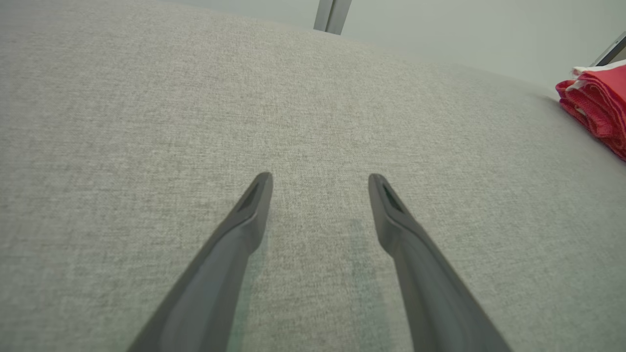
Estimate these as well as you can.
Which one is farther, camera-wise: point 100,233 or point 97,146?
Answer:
point 97,146
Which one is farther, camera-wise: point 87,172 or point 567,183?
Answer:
point 567,183
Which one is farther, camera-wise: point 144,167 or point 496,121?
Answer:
point 496,121
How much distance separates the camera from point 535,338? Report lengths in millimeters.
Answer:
112
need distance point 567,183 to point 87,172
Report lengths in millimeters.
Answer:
349
